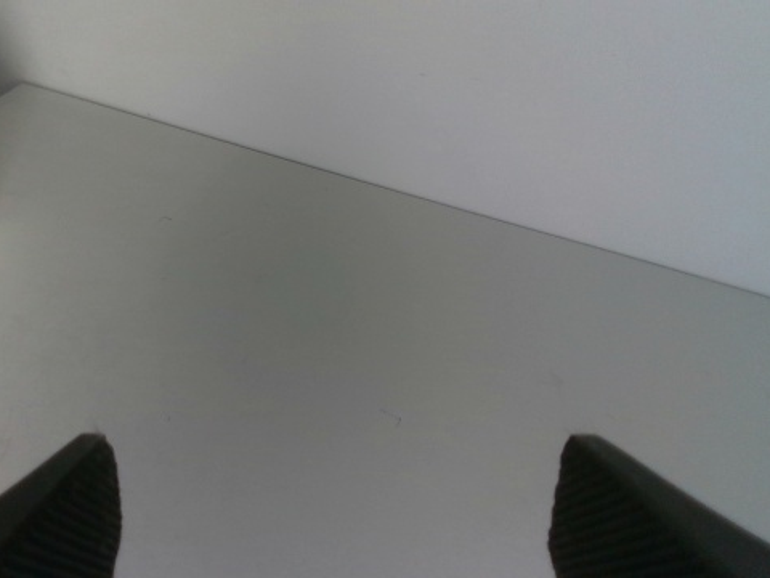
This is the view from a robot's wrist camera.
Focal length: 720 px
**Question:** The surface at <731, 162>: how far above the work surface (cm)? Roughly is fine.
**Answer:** about 9 cm

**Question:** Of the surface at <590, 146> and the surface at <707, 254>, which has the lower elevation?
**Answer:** the surface at <707, 254>

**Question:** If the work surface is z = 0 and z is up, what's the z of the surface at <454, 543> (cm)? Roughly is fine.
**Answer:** about 0 cm

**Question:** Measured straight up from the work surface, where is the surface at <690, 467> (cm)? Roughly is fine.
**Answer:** about 0 cm

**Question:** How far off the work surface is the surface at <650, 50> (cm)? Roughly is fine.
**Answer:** about 16 cm

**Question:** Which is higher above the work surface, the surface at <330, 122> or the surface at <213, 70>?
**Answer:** the surface at <213, 70>

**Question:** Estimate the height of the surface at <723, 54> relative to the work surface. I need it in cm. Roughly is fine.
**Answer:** about 17 cm

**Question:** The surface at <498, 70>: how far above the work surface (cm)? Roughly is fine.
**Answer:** about 13 cm

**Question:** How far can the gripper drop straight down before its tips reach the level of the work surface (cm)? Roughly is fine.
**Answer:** about 28 cm

